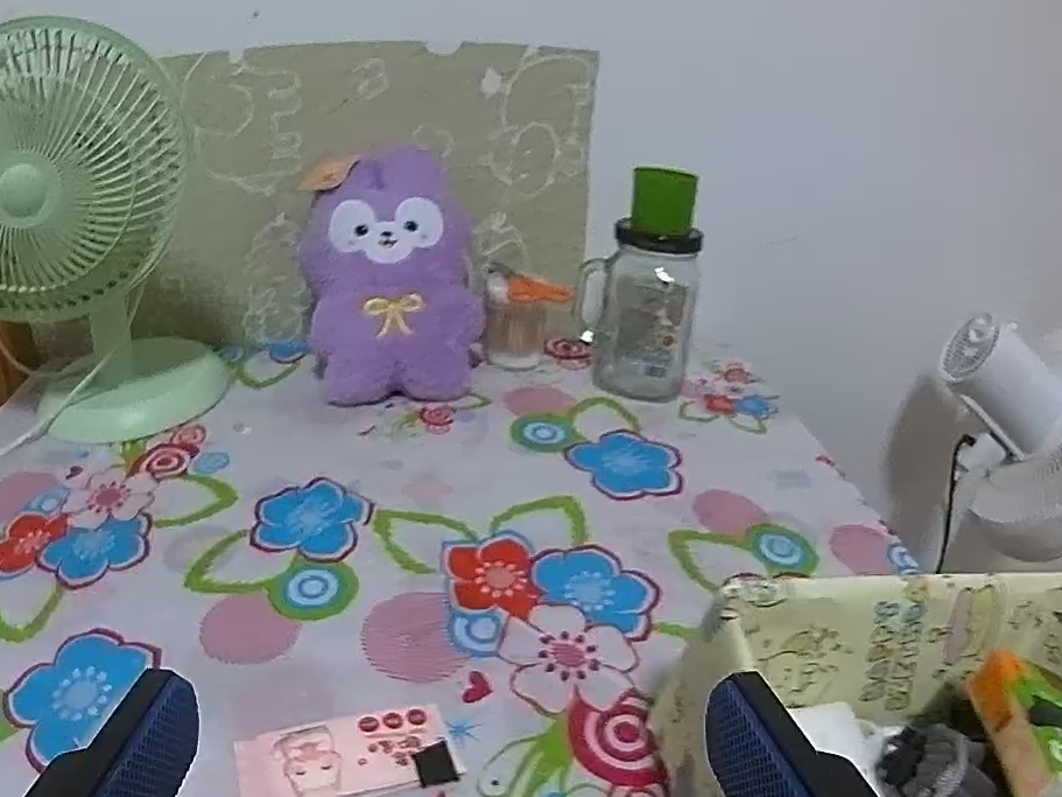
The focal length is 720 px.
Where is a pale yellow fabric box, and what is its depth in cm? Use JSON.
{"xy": [923, 614], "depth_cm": 24.0}
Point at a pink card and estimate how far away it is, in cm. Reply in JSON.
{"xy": [340, 754], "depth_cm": 28.2}
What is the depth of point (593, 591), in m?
0.384
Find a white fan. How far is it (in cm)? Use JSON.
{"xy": [1052, 445], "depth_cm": 56.4}
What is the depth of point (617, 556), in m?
0.408
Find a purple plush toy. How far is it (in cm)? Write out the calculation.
Position in the image: (393, 281)
Edge pixels: (308, 285), (470, 268)
Apparent span = √((470 − 308)² + (285 − 268)²) = 163 px
True span ≈ 13.2 cm
Depth = focal length × true span / apparent span = 720 × 13.2 / 163 = 58.3 cm
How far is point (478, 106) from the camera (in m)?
0.572
